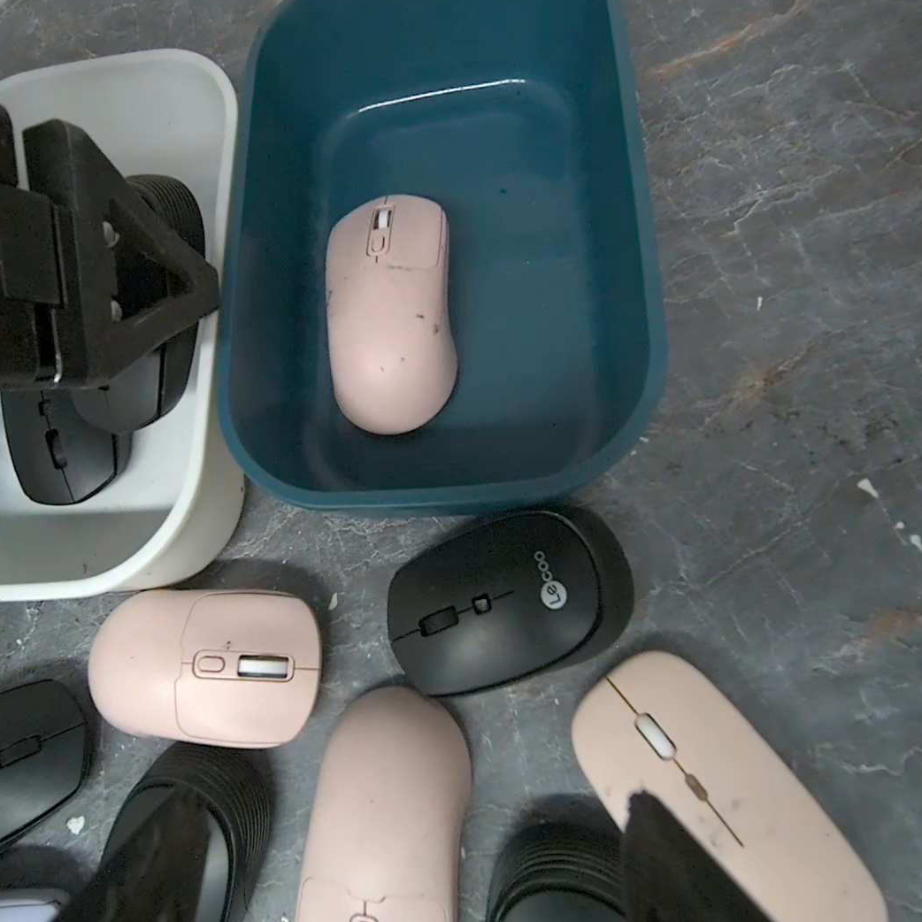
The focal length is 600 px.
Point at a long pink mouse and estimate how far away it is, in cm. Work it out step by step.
Location: (384, 776)
Edges: (306, 843), (458, 857)
Apparent span = sqrt((458 - 306)^2 + (857 - 843)^2) = 153 px
True span ≈ 5.5 cm
Depth = focal length * true span / apparent span = 600 * 5.5 / 153 = 21.6 cm
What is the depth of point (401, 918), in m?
0.199
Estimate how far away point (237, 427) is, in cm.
22.5
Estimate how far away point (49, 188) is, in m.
0.170
